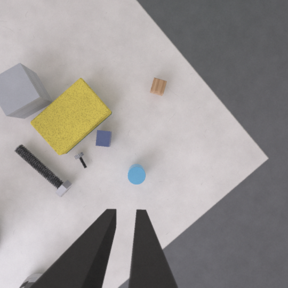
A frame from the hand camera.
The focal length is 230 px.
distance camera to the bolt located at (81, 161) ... 36.6 centimeters
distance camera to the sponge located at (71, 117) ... 33.8 centimeters
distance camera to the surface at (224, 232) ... 108.7 centimeters
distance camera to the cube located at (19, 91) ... 31.5 centimeters
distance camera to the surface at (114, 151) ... 37.6 centimeters
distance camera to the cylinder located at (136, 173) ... 34.4 centimeters
